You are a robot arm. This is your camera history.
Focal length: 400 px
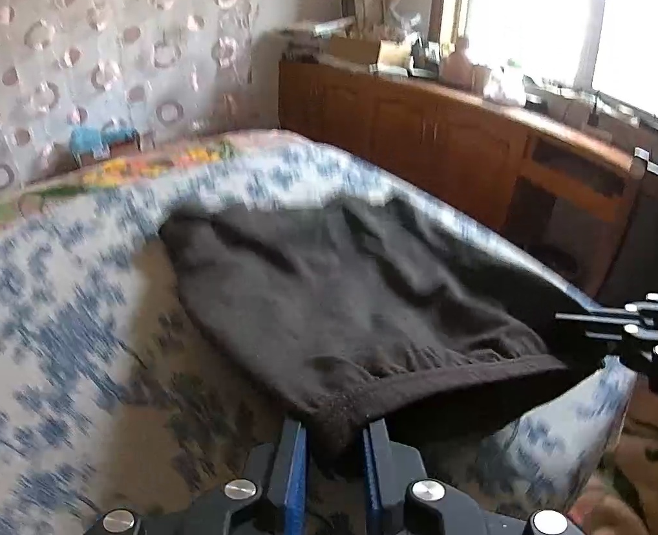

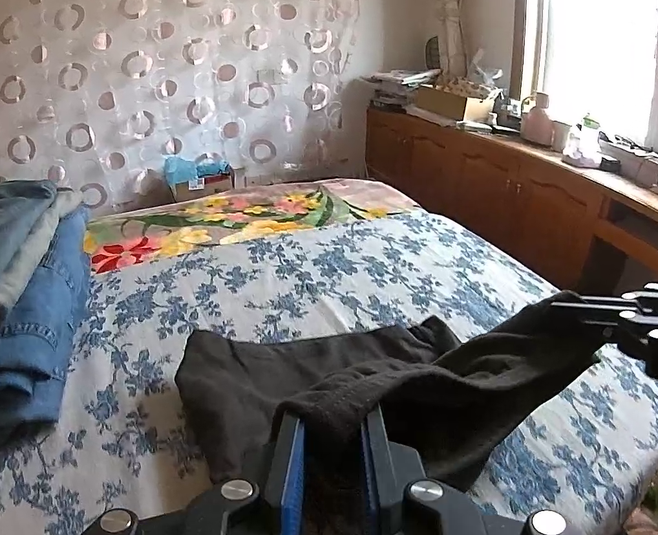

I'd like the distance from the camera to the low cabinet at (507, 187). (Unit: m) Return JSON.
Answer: {"answer_m": 1.478}
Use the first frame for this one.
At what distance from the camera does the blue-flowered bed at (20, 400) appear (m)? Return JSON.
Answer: {"answer_m": 0.167}
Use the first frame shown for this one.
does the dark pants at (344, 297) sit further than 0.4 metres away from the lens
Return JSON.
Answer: {"answer": false}
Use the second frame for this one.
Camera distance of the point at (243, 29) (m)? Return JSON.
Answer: {"answer_m": 1.681}
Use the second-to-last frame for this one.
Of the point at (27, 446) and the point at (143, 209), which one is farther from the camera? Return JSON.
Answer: {"answer": "point at (143, 209)"}
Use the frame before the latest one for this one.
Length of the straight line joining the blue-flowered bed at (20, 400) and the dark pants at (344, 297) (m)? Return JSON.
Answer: {"answer_m": 0.205}
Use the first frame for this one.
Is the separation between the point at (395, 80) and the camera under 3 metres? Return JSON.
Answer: {"answer": true}
